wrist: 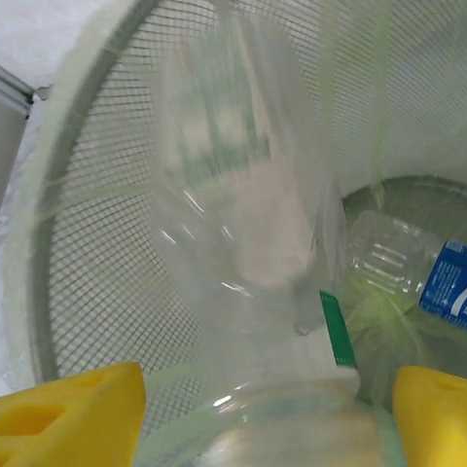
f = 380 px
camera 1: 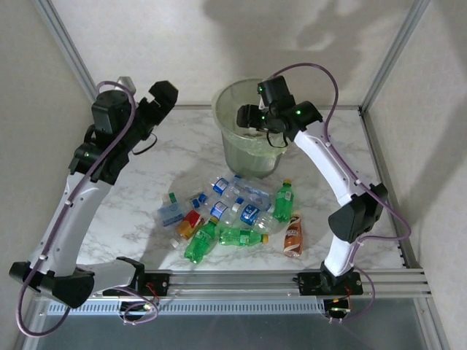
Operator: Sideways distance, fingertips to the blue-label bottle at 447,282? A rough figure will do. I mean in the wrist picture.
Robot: 13 cm to the right
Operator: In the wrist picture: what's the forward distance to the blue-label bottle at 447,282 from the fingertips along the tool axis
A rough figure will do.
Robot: approximately 18 cm
